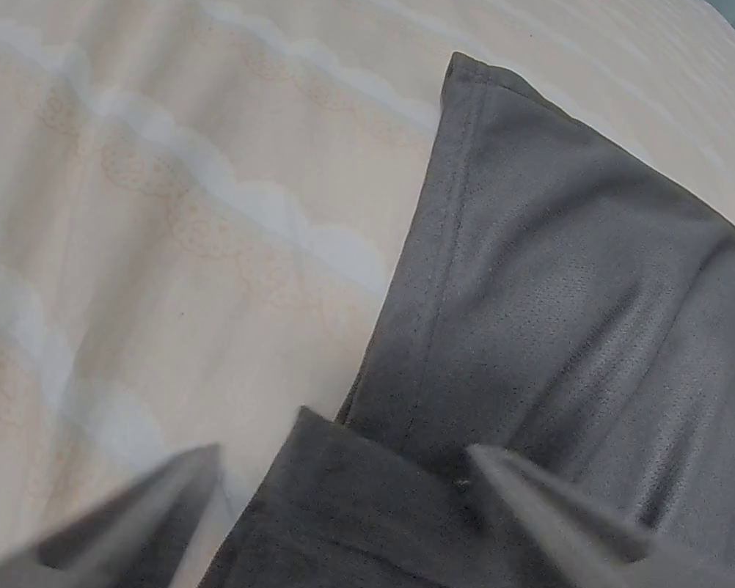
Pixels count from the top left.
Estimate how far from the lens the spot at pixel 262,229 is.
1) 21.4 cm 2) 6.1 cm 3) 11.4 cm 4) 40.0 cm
3
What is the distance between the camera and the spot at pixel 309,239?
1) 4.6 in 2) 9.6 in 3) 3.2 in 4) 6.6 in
1
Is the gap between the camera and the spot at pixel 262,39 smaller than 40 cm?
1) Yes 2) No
1
